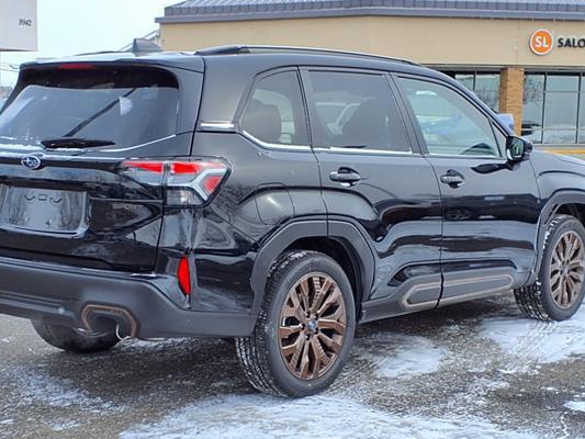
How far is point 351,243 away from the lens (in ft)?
15.9

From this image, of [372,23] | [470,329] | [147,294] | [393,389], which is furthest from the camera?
[372,23]

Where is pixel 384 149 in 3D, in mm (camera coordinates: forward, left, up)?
(5184, -538, 407)

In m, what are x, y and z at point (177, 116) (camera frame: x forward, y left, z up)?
(4.28, 0.56, 0.50)

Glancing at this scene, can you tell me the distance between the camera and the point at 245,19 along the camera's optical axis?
3254 centimetres

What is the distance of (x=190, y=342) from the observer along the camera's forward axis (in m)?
5.96

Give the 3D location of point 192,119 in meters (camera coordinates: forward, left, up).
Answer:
(4.27, 0.48, 0.49)

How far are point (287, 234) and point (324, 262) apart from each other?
343 millimetres

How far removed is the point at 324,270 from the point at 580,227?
109 inches

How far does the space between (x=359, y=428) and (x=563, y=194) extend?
2987mm

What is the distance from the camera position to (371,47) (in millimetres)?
30874

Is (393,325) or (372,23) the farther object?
(372,23)

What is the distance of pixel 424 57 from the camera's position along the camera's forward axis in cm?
3162

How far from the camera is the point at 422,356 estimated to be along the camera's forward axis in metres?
5.54

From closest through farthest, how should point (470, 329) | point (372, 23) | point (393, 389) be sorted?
point (393, 389) → point (470, 329) → point (372, 23)

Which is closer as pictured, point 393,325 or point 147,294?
point 147,294

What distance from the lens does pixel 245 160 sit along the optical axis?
4356 mm

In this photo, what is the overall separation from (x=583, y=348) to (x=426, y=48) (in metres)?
26.9

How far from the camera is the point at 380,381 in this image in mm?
5001

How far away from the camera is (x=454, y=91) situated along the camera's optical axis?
5.93 meters

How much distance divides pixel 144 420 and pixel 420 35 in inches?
1122

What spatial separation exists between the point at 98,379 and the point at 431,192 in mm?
2265

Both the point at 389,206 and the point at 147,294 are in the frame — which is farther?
the point at 389,206
